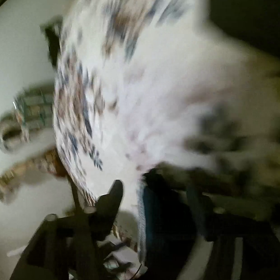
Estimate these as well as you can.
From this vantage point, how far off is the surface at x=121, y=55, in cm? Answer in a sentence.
The surface at x=121, y=55 sits 19.7 centimeters from the camera.

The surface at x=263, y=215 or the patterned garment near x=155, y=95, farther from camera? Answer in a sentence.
Of the surface at x=263, y=215 and the patterned garment near x=155, y=95, the more distant from the viewpoint is the patterned garment near x=155, y=95.

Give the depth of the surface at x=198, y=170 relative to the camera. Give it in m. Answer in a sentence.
In this image, the depth of the surface at x=198, y=170 is roughly 0.141 meters.

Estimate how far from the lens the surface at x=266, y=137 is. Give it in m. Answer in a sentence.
The surface at x=266, y=137 lies at roughly 0.087 meters from the camera.

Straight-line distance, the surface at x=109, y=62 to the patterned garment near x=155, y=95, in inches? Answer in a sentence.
The segment joining the surface at x=109, y=62 and the patterned garment near x=155, y=95 has a length of 4.9 inches.

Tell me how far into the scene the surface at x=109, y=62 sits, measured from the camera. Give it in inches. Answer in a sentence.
From the lens, the surface at x=109, y=62 is about 8.6 inches away.

